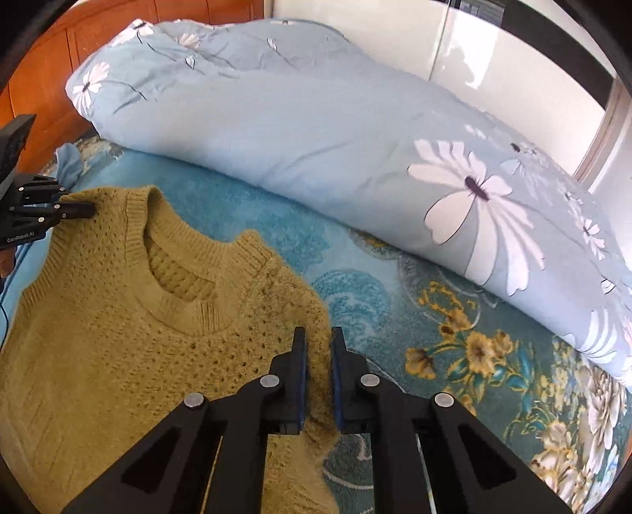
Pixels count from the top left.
- depth reading for point (381, 389): 71mm
- lens-to-point (304, 153) distance: 235mm
- shallower of point (230, 174) and point (188, 371): point (188, 371)
